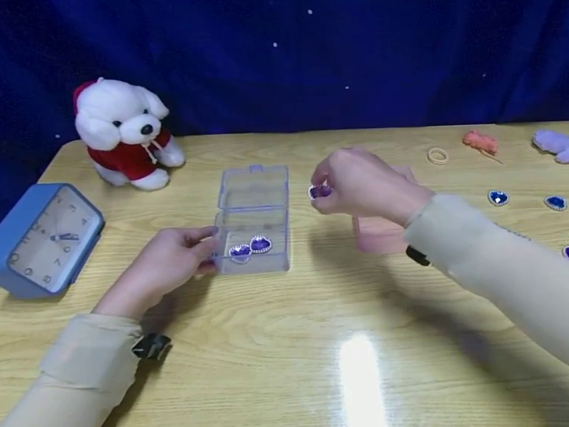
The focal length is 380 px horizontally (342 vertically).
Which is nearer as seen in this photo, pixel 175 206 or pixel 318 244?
pixel 318 244

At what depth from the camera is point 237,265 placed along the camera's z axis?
1.787 feet

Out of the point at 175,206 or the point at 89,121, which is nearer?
the point at 89,121

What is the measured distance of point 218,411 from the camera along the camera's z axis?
43.1cm

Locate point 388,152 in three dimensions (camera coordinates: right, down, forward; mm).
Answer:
(185, -121, 659)

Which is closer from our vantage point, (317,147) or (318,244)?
(318,244)

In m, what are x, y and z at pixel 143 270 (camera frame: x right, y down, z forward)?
(-0.143, 0.064, 0.427)

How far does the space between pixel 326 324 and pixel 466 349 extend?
167 millimetres

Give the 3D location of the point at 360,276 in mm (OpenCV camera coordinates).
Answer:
(101, 94, 508)

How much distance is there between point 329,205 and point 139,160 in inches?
14.06

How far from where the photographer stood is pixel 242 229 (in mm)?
590

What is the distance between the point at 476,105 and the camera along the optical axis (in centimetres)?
66.1

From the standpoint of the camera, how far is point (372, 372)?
0.430 meters

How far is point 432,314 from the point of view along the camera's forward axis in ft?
1.498

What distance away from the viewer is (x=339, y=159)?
0.388 m

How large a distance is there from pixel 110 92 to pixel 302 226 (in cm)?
33.1

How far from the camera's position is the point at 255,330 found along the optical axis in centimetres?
48.3

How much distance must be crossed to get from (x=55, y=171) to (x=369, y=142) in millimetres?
541

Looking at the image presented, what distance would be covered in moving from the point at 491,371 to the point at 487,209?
26.2 cm

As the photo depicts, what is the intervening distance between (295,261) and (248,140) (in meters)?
0.304

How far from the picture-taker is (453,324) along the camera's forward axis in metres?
0.444
